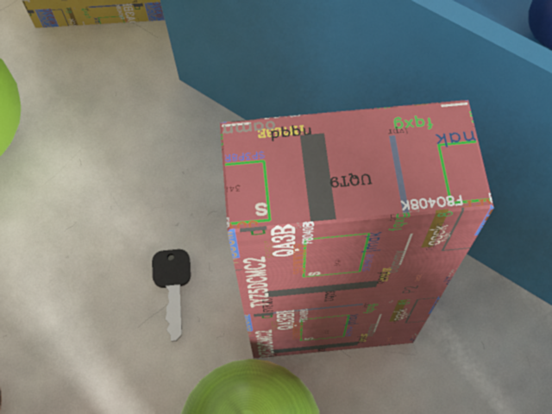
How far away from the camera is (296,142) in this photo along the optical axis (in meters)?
0.249

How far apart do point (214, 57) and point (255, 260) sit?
0.187m

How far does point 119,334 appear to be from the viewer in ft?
1.321

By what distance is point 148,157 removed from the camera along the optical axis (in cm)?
44.7

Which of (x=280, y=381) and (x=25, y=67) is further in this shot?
(x=25, y=67)

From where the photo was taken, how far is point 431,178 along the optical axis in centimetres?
24.2

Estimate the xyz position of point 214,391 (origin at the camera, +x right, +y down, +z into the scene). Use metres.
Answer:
(-0.028, 0.082, 0.333)

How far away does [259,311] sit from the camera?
31.8cm

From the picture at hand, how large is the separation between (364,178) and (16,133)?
0.940 ft

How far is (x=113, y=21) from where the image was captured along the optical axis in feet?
1.596

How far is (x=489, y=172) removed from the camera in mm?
339

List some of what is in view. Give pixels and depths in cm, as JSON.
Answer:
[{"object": "key", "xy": [172, 281], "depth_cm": 41.1}]

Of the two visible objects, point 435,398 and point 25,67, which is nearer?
point 435,398

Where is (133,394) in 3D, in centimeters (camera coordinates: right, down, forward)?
(-7.5, 9.8, 38.9)

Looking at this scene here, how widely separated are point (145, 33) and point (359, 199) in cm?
29.2

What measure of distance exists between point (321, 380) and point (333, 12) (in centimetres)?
18.9

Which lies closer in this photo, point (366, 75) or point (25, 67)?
point (366, 75)

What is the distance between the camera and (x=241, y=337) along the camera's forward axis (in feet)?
1.314
